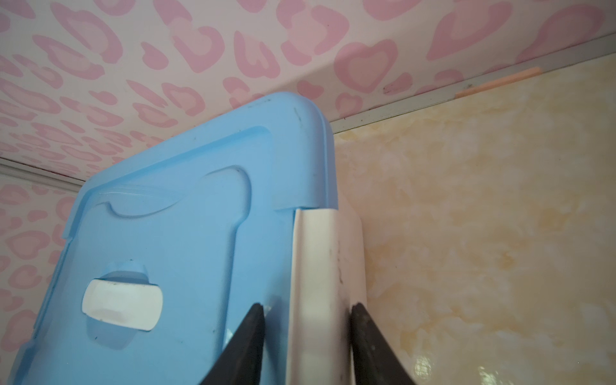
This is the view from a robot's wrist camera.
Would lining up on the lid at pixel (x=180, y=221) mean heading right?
No
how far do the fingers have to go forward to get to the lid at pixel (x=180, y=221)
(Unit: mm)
That'd be 62 millimeters.
